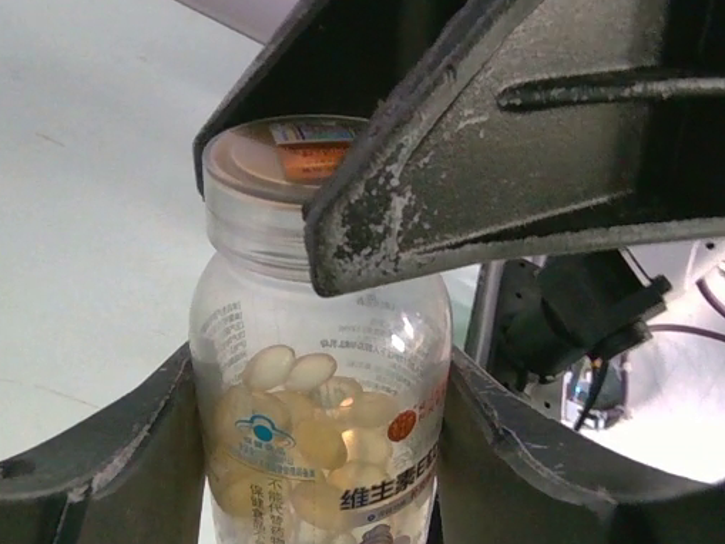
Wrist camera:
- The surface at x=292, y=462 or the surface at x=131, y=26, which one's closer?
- The surface at x=292, y=462.
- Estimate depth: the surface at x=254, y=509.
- 10.8 centimeters.
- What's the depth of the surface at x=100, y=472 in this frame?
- 7.3 centimeters.
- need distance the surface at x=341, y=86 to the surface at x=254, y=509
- 7.7 centimeters.
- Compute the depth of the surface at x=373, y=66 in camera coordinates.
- 10.8 centimeters.
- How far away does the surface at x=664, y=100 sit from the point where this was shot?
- 9.3 centimeters.
